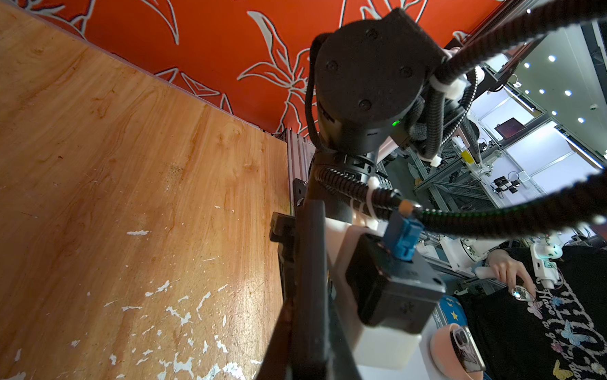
- Can you tell if point [61, 93] is closer to the camera than point [80, 204]?
= no
- Point [123, 12] is how far from the camera in m? Digits only.
= 0.514
- Figure out whether point [260, 127] or point [272, 235] is nearer the camera.
= point [272, 235]
- What's the distance between point [61, 93] and point [272, 235] in m? Digits only.
= 0.492
- Estimate how far from the lens point [96, 148] is. (Unit: m) Digits only.
= 0.392
- Estimate the camera's range to point [377, 143]. (Unit: m) Digits only.
= 0.159
